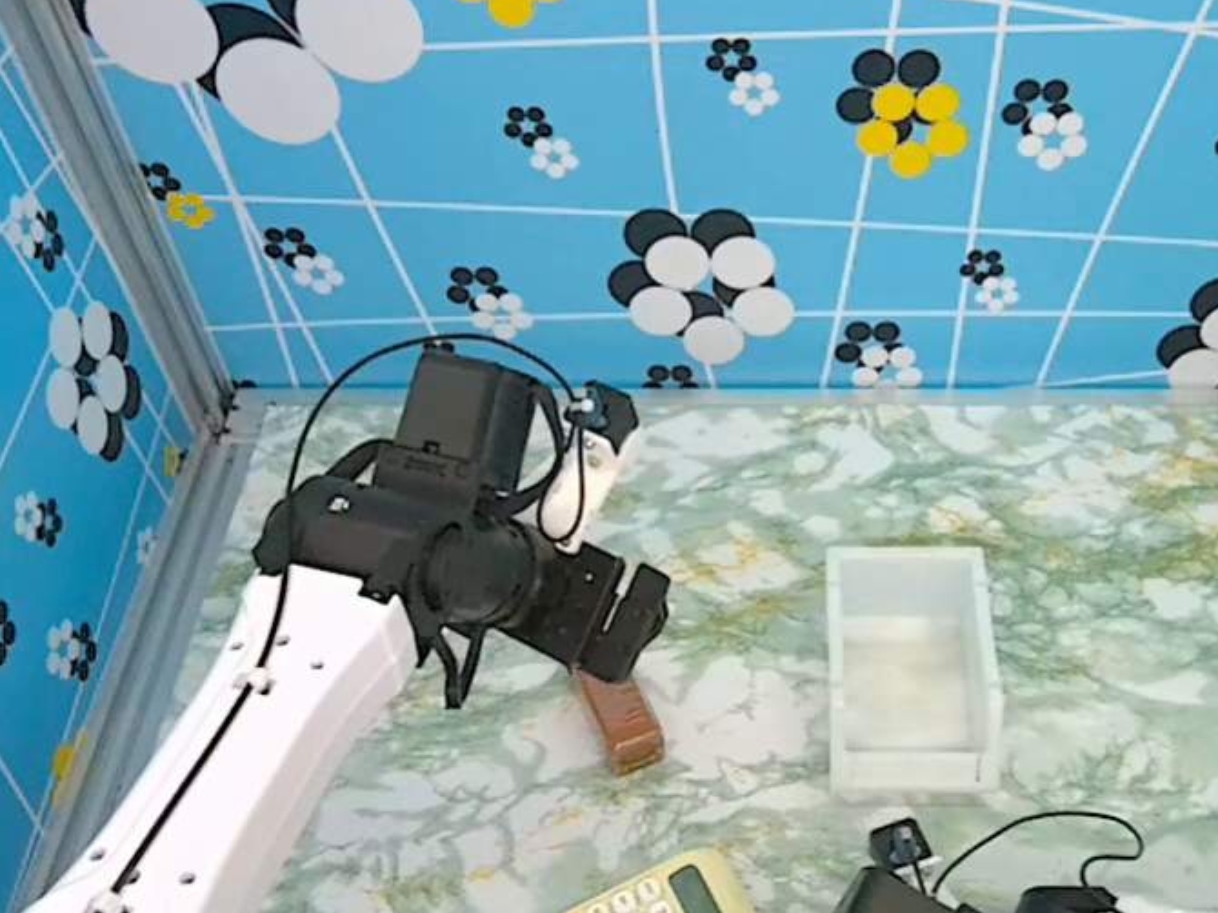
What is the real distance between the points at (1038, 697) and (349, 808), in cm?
52.0
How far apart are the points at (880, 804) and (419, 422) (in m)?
0.495
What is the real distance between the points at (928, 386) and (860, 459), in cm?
13.3
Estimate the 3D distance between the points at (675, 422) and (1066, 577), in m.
0.373
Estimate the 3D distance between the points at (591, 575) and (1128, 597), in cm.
53.2
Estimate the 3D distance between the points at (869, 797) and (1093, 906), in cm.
36.1
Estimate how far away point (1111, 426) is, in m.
1.208
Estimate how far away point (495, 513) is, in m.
0.678
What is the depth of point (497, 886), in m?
0.937
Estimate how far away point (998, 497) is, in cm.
115.4
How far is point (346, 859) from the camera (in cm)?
94.7
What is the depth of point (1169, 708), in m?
1.024
